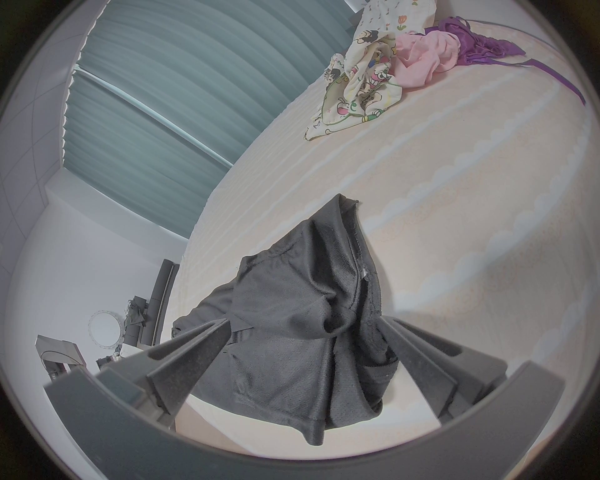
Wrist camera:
The surface at (218, 266) — depth in inches? A rough figure will do. Write numbers in words.
Fifteen inches.

How far back from the lens is the surface at (151, 262) in inches? A rough figure will do. Write numbers in words.
Seventy inches.

Give the depth of the surface at (372, 207) relative to the camera. I need it in inches. A rough figure will do. Write numbers in words.
Six inches.

Depth reading at the surface at (272, 267) in inches? A rough figure will do. Write numbers in words.
Eight inches.

What is the depth value of the surface at (391, 253) in inches? A rough figure will do. Write numbers in words.
Five inches.

